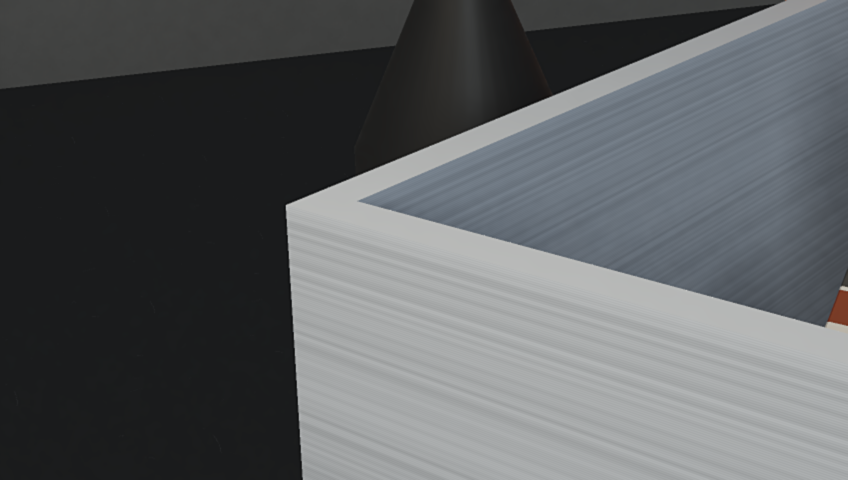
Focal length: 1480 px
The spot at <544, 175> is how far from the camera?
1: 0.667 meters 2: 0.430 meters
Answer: 2
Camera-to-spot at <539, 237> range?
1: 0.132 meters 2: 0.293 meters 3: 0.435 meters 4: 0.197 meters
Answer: 3
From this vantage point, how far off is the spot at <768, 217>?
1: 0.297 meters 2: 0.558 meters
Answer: 2
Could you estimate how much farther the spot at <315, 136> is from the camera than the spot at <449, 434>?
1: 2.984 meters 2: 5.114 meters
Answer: 1
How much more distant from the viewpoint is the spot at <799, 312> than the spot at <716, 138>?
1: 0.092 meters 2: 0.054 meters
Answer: 1
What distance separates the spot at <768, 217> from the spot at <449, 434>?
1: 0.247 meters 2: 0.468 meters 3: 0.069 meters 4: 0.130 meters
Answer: 1
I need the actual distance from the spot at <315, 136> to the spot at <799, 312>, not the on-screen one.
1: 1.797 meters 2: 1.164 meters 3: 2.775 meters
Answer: 3
